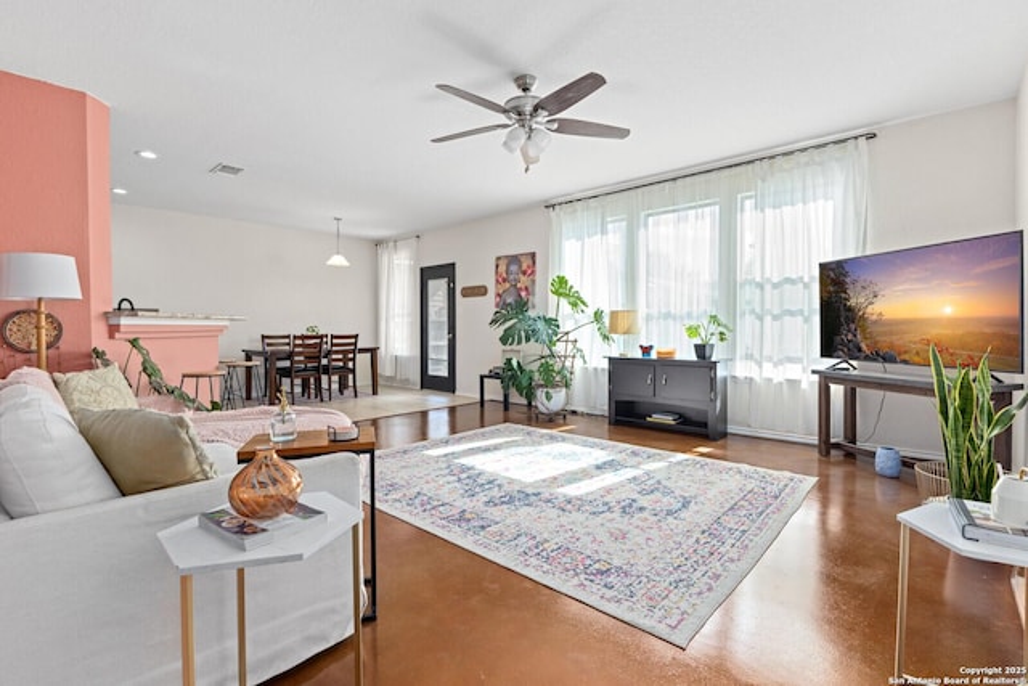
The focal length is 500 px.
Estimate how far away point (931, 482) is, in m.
2.724
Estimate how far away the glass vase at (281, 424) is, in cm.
169.1
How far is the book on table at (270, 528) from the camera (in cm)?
113.9
